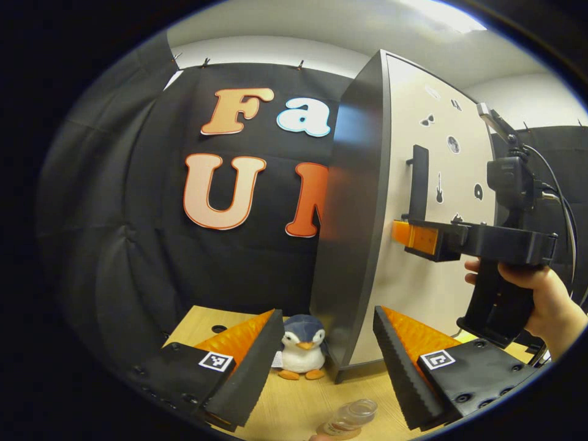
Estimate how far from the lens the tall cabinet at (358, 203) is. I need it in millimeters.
345 mm.
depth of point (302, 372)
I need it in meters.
0.346 m.
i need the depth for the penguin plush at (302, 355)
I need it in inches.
13.6 in.
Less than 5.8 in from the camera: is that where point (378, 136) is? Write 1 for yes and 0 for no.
0
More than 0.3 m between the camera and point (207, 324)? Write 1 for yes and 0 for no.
1
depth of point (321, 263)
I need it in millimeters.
530 mm.
